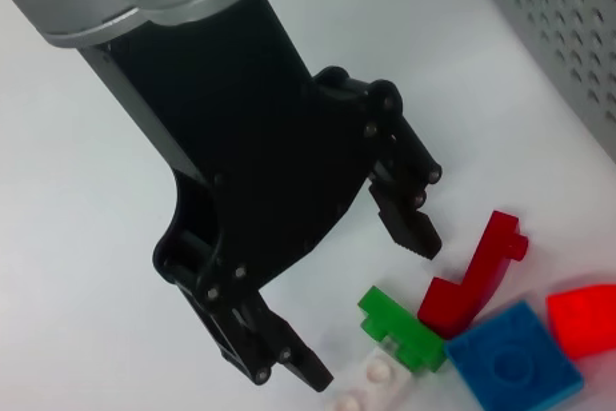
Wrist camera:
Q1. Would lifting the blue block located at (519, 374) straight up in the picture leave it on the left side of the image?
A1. no

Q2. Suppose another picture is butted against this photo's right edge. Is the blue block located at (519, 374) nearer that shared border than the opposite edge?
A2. yes

